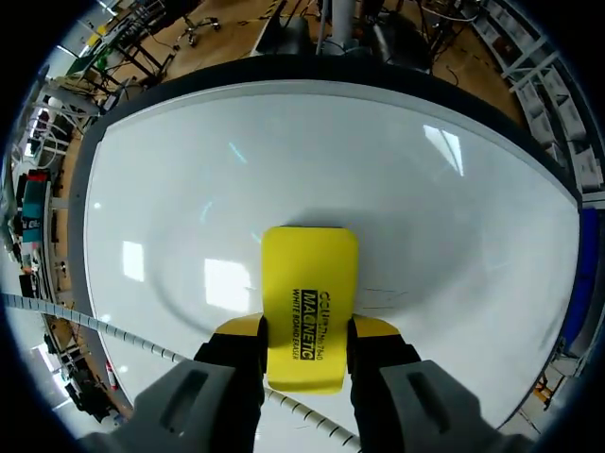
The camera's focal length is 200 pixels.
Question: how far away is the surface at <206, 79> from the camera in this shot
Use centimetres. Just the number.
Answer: 13.6

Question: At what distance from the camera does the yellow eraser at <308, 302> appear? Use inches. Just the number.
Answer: 3.6

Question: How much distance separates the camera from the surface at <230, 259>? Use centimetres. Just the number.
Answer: 13.0

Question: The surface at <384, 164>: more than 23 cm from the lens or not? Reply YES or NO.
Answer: NO

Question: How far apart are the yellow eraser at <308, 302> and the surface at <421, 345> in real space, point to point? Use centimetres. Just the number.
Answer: 11.0

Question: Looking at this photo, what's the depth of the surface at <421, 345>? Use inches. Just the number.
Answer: 4.7

